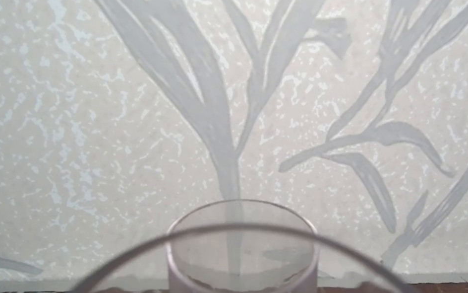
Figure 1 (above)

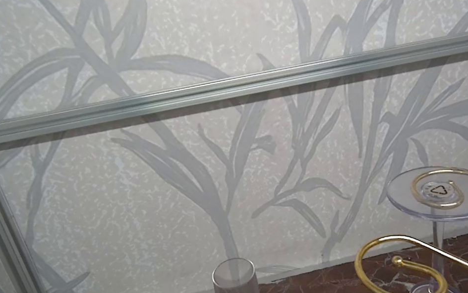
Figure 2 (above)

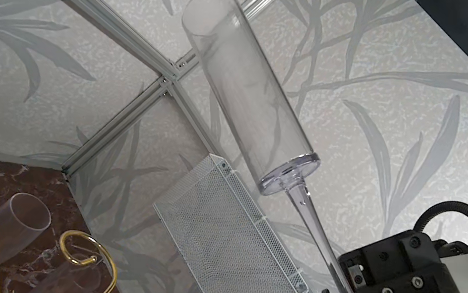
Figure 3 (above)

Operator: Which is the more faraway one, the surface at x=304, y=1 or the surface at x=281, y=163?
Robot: It's the surface at x=304, y=1.
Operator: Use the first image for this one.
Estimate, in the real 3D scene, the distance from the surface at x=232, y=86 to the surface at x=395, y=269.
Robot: I'd say 315 mm.
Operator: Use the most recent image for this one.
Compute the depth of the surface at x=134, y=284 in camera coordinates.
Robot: Roughly 867 mm from the viewpoint.
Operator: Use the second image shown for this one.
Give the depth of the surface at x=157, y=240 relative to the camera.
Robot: Its depth is about 682 mm.
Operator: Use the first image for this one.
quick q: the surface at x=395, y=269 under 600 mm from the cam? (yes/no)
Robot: yes
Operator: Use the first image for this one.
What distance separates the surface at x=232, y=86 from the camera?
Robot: Looks like 367 mm.
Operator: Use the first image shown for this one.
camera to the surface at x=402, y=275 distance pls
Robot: About 430 mm from the camera.
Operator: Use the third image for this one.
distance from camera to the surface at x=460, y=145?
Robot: Its depth is about 695 mm.
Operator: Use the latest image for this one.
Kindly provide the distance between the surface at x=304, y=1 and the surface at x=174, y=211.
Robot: It's about 588 mm.
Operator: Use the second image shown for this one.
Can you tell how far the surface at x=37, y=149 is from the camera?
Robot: The depth is 607 mm.
